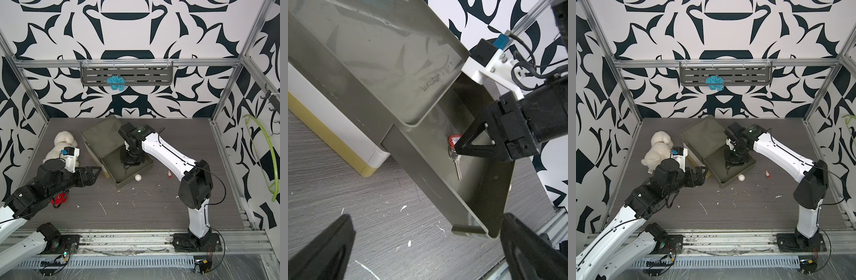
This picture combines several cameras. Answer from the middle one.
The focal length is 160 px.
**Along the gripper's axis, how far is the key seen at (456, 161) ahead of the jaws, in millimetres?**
Roughly 142 mm

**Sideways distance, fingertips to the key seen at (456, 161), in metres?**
Right 0.051 m

